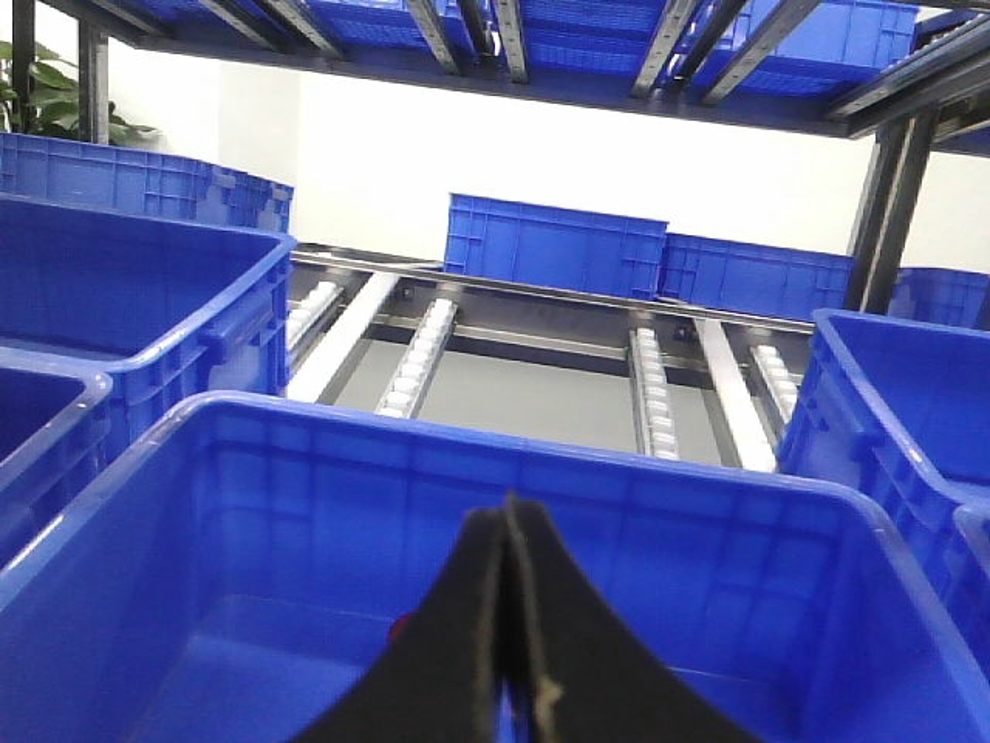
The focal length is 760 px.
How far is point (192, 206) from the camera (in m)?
1.527
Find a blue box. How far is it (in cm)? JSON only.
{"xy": [238, 564], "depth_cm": 51.8}
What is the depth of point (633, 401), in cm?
95.5
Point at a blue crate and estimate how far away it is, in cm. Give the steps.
Position in the image: (585, 251)
Edge pixels: (449, 233), (659, 261)
Apparent span = sqrt((659 - 449)^2 + (261 - 233)^2) = 212 px
True span: about 38.7 cm
Distance = focal length * true span / apparent span = 760 * 38.7 / 212 = 138.7 cm
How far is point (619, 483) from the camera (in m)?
0.460
